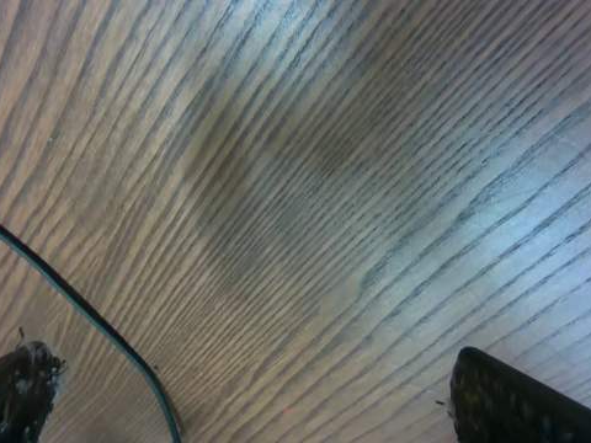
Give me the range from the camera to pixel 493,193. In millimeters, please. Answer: Around 145 mm
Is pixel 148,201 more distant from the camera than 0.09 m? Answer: Yes
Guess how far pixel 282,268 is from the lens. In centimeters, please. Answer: Around 17.1 cm
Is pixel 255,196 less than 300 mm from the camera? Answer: Yes
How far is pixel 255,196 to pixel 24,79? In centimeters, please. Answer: Around 9.9 cm
